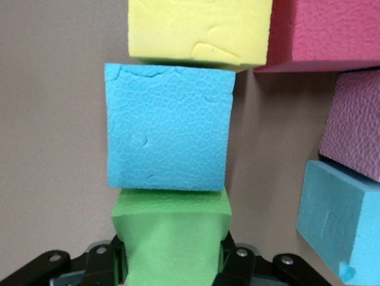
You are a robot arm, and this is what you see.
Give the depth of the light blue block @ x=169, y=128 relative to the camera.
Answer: 4 inches
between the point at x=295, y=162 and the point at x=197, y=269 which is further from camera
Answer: the point at x=295, y=162
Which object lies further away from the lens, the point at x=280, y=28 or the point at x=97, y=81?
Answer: the point at x=97, y=81
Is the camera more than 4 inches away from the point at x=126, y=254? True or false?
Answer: true
